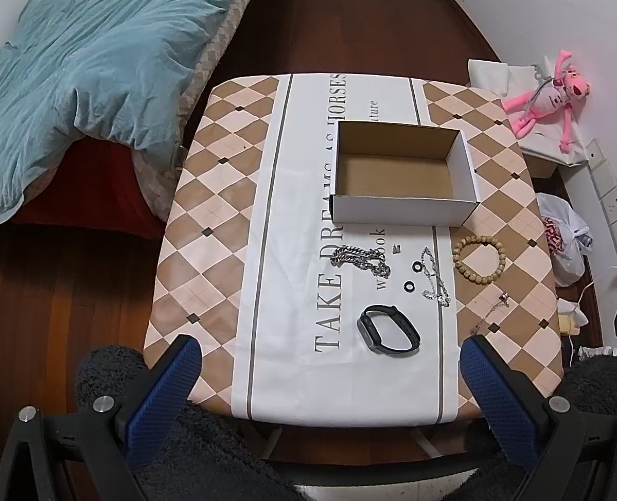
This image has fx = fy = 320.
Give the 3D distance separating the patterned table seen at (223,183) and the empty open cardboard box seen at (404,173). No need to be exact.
268mm
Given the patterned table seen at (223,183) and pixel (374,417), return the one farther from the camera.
the patterned table seen at (223,183)
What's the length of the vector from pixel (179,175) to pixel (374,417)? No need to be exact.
522mm
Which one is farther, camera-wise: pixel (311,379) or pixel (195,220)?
pixel (195,220)
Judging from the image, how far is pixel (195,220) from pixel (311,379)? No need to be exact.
270mm
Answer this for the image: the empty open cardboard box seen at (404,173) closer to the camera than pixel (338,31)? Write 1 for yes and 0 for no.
1
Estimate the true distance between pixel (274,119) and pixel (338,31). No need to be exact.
1225mm
